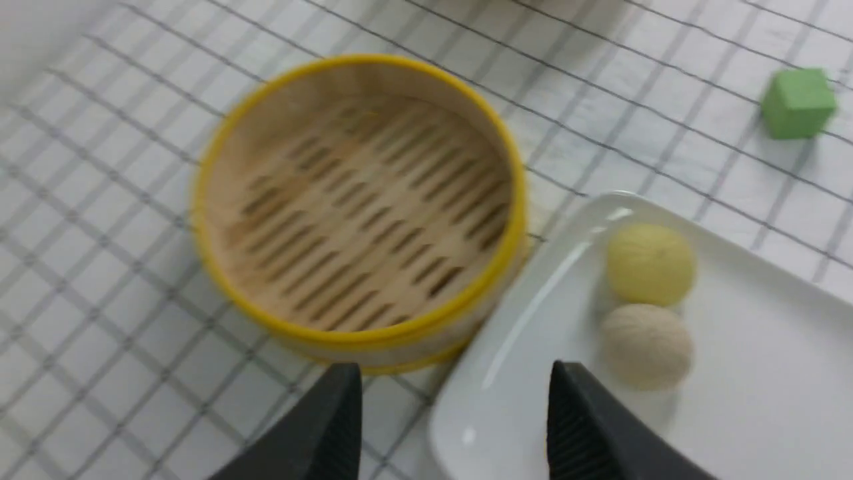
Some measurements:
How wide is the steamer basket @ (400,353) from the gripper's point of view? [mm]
Maybe 231 mm.
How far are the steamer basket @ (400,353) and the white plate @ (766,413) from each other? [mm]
That's roughly 219 mm.
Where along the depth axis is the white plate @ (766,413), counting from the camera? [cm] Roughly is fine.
The white plate @ (766,413) sits about 36 cm away.
